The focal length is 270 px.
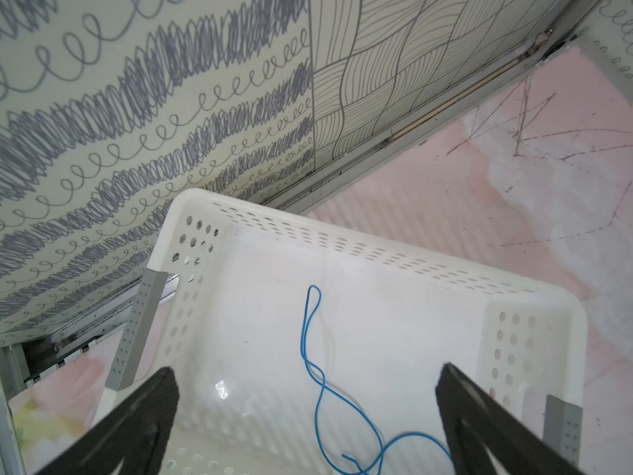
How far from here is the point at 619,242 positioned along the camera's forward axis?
0.263 meters

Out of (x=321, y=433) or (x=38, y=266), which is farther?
(x=321, y=433)

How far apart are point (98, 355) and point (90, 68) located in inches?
10.74

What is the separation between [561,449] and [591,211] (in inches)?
8.37

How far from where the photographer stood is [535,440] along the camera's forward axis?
0.066 m

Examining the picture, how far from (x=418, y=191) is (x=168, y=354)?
273 millimetres

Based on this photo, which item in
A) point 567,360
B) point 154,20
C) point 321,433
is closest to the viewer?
point 154,20

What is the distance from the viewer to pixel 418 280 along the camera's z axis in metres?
0.251

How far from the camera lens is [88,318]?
299mm

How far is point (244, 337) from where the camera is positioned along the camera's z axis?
0.843 feet

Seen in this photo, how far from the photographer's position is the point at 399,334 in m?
0.251

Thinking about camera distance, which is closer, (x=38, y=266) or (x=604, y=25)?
(x=38, y=266)

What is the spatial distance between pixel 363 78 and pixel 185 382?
11.91 inches

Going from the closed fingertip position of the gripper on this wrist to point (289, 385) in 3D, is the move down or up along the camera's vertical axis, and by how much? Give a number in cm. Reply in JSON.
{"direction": "down", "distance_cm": 7.9}

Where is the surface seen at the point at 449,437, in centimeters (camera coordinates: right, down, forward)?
(4.5, 6.3, 9.3)

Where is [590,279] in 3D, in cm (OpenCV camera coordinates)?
(25.5, 3.6, 25.9)

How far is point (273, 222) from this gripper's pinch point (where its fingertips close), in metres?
0.137

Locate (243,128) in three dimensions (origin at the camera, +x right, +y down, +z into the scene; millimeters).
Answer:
(-53, -74, 190)

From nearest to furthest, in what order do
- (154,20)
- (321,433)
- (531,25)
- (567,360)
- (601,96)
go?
(154,20), (567,360), (321,433), (601,96), (531,25)

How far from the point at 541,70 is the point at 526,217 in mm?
157

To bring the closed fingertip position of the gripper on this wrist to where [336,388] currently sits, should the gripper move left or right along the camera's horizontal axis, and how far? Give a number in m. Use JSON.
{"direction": "right", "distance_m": 0.021}

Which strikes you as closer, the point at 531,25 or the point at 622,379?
the point at 622,379

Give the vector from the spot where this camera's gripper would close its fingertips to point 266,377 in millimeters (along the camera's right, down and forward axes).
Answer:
(-43, 73, 152)

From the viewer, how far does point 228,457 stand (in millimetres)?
228

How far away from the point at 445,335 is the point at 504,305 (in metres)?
0.053

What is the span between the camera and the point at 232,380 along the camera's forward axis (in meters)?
0.249

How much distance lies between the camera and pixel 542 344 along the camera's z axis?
0.191 m
